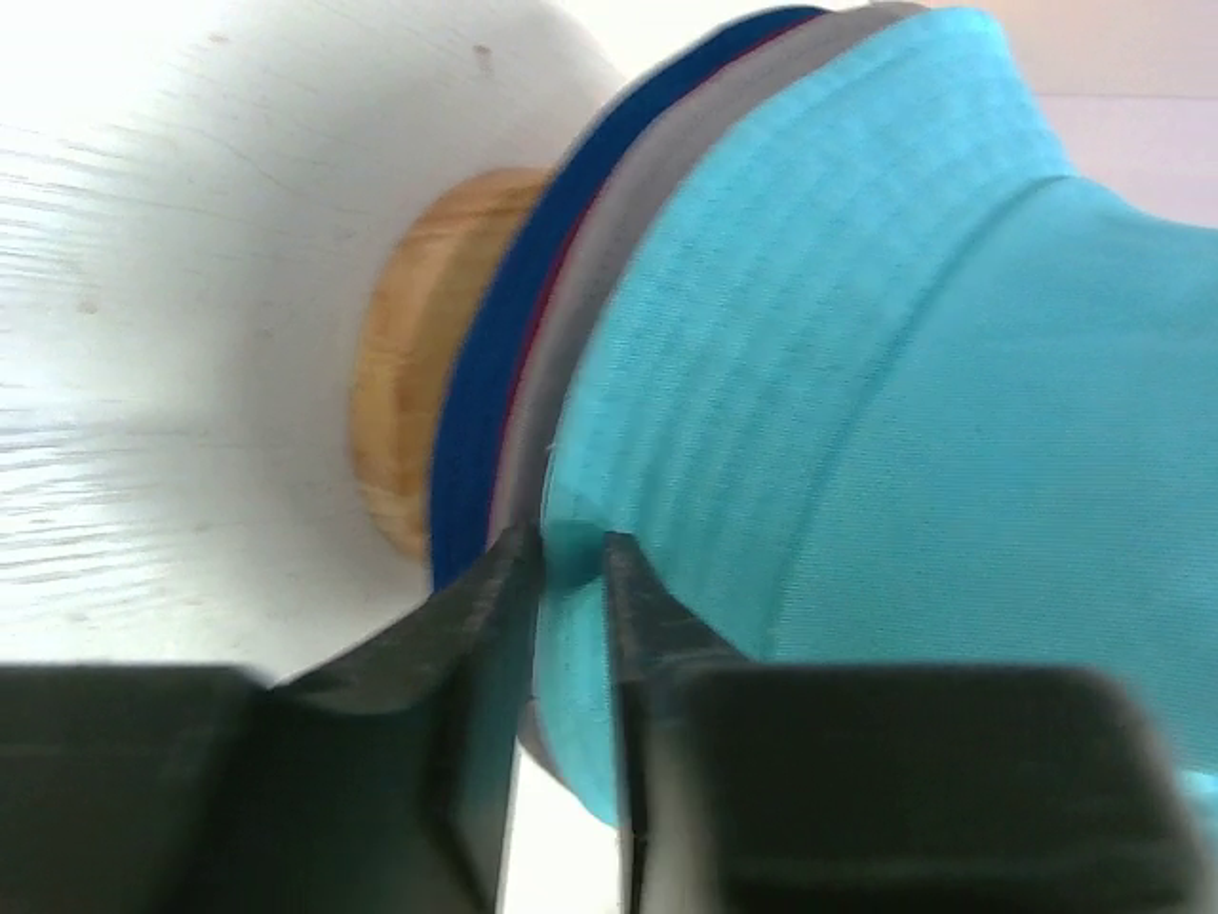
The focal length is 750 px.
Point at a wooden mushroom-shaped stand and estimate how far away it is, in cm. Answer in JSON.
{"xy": [438, 275], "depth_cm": 22.0}
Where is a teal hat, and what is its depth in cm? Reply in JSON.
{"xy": [889, 404], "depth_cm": 14.0}
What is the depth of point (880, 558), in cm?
13.6
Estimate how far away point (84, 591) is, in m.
0.176
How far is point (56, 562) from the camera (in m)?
0.169
